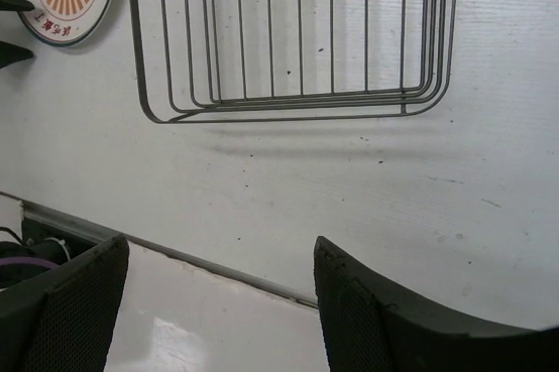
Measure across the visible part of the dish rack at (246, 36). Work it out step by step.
Actual size ≈ 34.0 cm
Edge pixels: (133, 38), (452, 38)
Size in the image = 452 - 133 = 319 px
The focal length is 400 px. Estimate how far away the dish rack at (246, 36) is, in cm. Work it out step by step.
Distance = focal length × actual size / size in the image = 400 × 34.0 / 319 = 42.6 cm
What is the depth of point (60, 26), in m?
0.522
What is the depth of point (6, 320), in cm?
7.2
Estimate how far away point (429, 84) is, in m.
0.347
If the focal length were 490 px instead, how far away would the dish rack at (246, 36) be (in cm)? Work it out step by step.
Distance = focal length × actual size / size in the image = 490 × 34.0 / 319 = 52.2 cm
